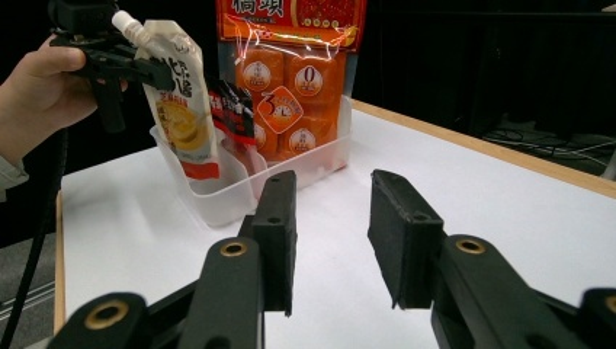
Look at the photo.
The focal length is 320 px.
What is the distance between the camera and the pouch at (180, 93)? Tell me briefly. The pouch at (180, 93) sits about 307 millimeters away.
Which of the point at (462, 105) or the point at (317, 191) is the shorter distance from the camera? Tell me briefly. I'd say the point at (317, 191).
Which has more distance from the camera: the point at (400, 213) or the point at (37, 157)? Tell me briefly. The point at (37, 157), it's more distant.
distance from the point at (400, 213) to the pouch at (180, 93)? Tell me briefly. That's roughly 285 millimeters.
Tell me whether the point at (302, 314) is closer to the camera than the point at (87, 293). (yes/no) Yes
